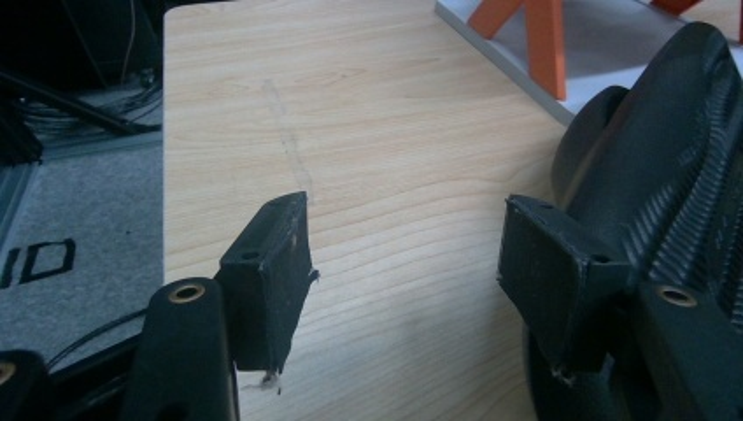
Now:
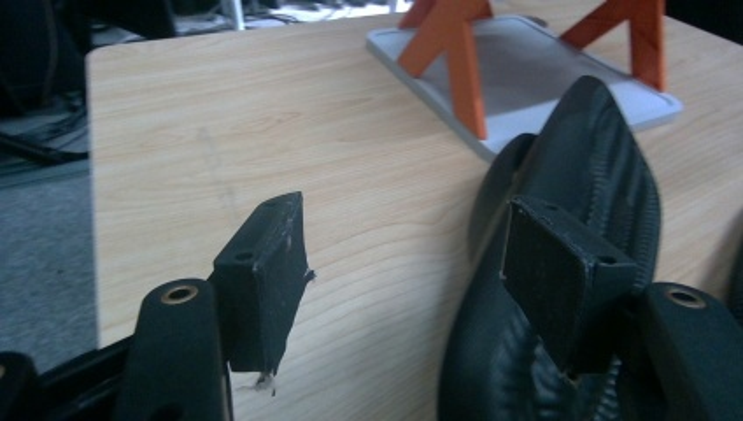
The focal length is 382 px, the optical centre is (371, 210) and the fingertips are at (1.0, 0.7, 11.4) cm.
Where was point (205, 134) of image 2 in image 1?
[271, 85]
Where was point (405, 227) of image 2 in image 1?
[473, 182]
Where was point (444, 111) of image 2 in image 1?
[518, 72]
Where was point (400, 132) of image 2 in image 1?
[469, 92]
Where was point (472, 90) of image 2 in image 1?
[553, 48]
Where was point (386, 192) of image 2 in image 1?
[453, 147]
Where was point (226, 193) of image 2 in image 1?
[290, 140]
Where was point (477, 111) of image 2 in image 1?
[557, 70]
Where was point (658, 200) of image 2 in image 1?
out of view
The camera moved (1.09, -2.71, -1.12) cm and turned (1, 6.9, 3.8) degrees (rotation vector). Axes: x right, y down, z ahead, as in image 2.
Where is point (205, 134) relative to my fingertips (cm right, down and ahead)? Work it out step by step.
In image 1: (271, 85)
Lens distortion: small
Without the rotation = (271, 85) rotated by (-1, -6.9, -3.8) degrees = (212, 96)
Parallax in y = 96 - 134 = -38 px
Pixels from centre = 96 - 210 = -114 px
Depth = (focal length * move down - pixels from centre * move ahead) / parallax = (382 * (-2.71) - (-114) * (-1.12)) / (-38) = (-1035.22 - 127.68) / (-38) = -1162.9 / (-38) = 30.6 cm
Right of the camera = (x - centre x) * depth / focal length = (205 - 371) * 30.6 / 382 = -13.3 cm
Down from the camera = (y - centre y) * depth / focal length = (134 - 210) * 30.6 / 382 = -6.1 cm
Offset = (right, down, depth) - fingertips = (-13.3, -6.1, 30.6) - (1.0, 0.7, 11.4) = (-14.3, -6.8, 19.2) cm
Between the fingers? no
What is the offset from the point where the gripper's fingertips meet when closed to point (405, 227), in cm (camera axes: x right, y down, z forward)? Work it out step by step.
In image 1: (473, 182)
Lens distortion: small
Without the rotation = (473, 182) rotated by (-1, -6.9, -3.8) degrees = (423, 184)
Parallax in y = 184 - 227 = -43 px
Pixels from centre = 184 - 210 = -26 px
Depth = (focal length * move down - pixels from centre * move ahead) / parallax = (382 * (-2.71) - (-26) * (-1.12)) / (-43) = (-1035.22 - 29.12) / (-43) = -1064.34 / (-43) = 24.8 cm
Right of the camera = (x - centre x) * depth / focal length = (405 - 371) * 24.8 / 382 = 2.2 cm
Down from the camera = (y - centre y) * depth / focal length = (227 - 210) * 24.8 / 382 = 1.1 cm
Offset = (right, down, depth) - fingertips = (2.2, 1.1, 24.8) - (1.0, 0.7, 11.4) = (1.2, 0.4, 13.4) cm
Between the fingers? no
